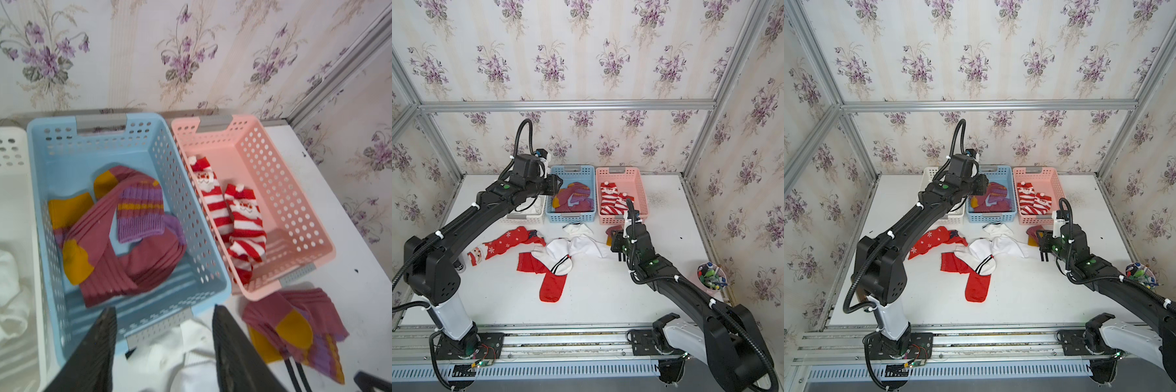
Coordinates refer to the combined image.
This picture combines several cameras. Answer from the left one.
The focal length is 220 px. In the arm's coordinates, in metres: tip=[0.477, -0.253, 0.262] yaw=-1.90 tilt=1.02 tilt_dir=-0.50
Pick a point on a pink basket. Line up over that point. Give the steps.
Pink basket: pixel (281, 190)
Spot straight below the gripper: (117, 326)
Gap right in the picture ≈ 0.297 m
Gap up in the picture ≈ 0.223 m
Picture right, in the arm's axes = (cos(yaw), sin(yaw)) = (cos(-1.90), sin(-1.90)) = (-0.323, -0.946)
Picture up, in the arm's axes = (-sin(yaw), cos(yaw)) = (0.946, -0.323)
Move = gap right * picture right + gap up * picture up = 0.297 * (-0.323, -0.946) + 0.223 * (0.946, -0.323) = (0.115, -0.353) m
Goal = tip + move = (0.477, -0.253) + (0.115, -0.353) = (0.592, -0.606) m
Length of the move = sqrt(0.115^2 + (-0.353)^2) = 0.371 m
Lined up already (within 0.02 m)? 0.371 >= 0.02, so no
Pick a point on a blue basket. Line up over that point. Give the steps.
Blue basket: pixel (67, 146)
Spot straight below the gripper: (117, 326)
Gap right in the picture ≈ -0.111 m
Gap up in the picture ≈ 0.241 m
Picture right, in the arm's axes = (cos(yaw), sin(yaw)) = (cos(-1.90), sin(-1.90)) = (-0.323, -0.946)
Picture up, in the arm's axes = (-sin(yaw), cos(yaw)) = (0.946, -0.323)
Move = gap right * picture right + gap up * picture up = -0.111 * (-0.323, -0.946) + 0.241 * (0.946, -0.323) = (0.264, 0.027) m
Goal = tip + move = (0.477, -0.253) + (0.264, 0.027) = (0.741, -0.226) m
Length of the move = sqrt(0.264^2 + 0.027^2) = 0.265 m
Lined up already (within 0.02 m)? 0.265 >= 0.02, so no
